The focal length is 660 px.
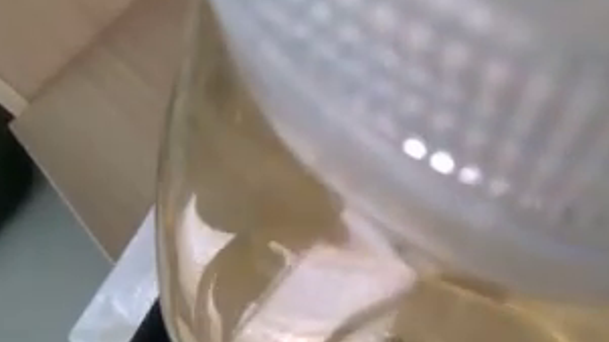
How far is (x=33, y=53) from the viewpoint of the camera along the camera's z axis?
2.485 feet

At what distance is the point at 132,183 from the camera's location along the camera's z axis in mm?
619

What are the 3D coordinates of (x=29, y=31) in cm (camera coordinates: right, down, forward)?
(-28.6, -14.6, 74.5)

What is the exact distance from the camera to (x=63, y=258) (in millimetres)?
1708

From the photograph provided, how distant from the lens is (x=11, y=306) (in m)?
1.681

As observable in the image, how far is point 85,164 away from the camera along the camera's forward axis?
2.184 ft

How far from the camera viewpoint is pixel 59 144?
27.76 inches

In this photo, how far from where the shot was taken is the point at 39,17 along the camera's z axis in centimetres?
74.3

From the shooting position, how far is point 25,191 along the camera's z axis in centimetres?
186.9

